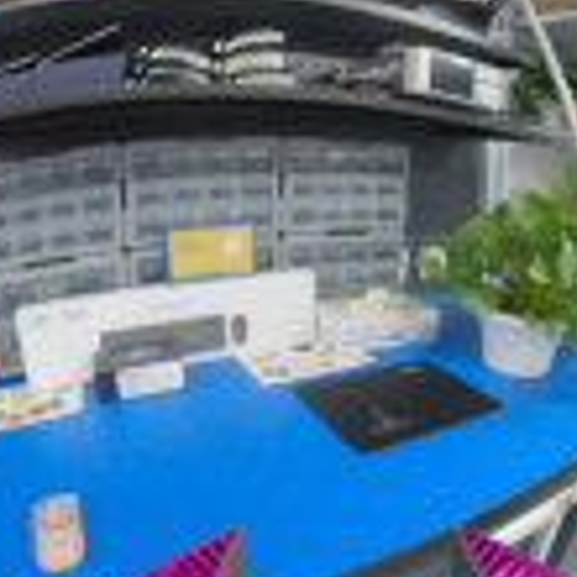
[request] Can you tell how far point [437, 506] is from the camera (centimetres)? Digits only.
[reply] 40.7
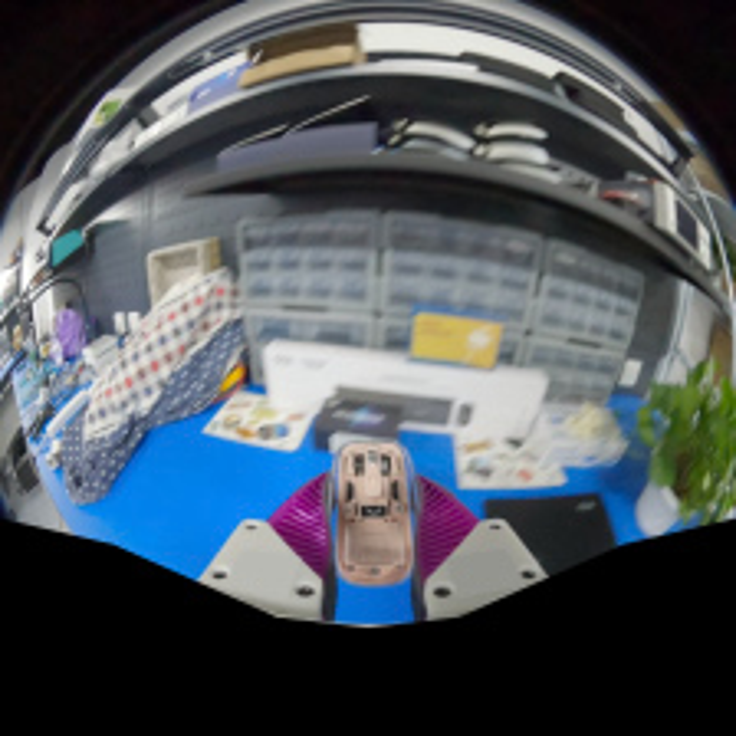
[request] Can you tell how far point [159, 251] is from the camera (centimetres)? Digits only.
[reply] 61.5
